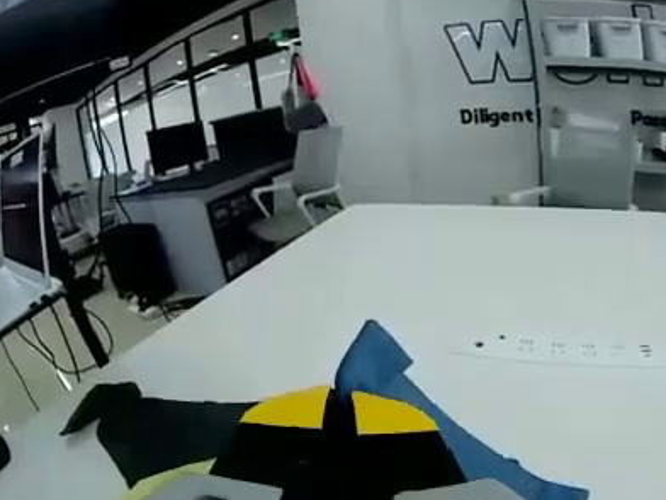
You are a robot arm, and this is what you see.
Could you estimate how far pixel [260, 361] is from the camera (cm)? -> 45.3
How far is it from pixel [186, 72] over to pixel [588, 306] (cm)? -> 475.3
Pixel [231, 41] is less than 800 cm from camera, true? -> Yes.
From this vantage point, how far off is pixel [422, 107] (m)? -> 2.402
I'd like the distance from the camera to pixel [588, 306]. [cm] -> 42.2
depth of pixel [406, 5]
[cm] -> 212.7
